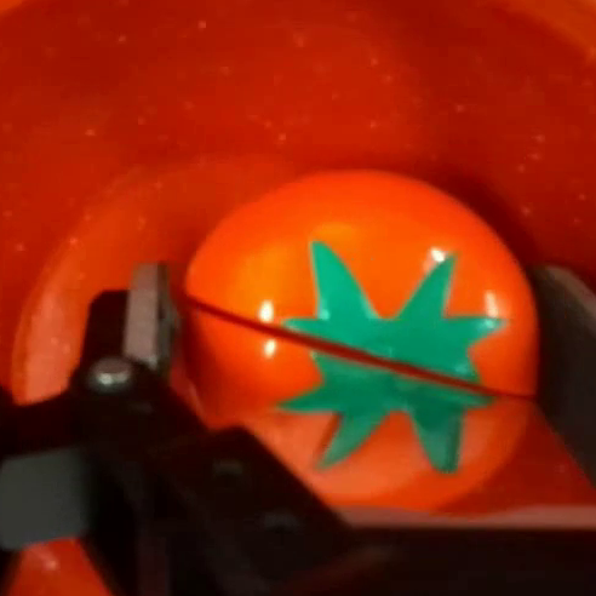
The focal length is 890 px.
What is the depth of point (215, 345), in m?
0.138
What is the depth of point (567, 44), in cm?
12.0
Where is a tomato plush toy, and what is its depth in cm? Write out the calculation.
Pixel: (362, 319)
Edge pixels: (189, 340), (536, 340)
Span in the image = 536 - 189 = 347 px
True span ~ 5.4 cm
Distance from the camera = focal length * true span / span in the image = 890 * 5.4 / 347 = 13.9 cm
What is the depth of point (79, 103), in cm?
16.0
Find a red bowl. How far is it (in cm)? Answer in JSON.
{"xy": [222, 44], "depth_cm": 14.9}
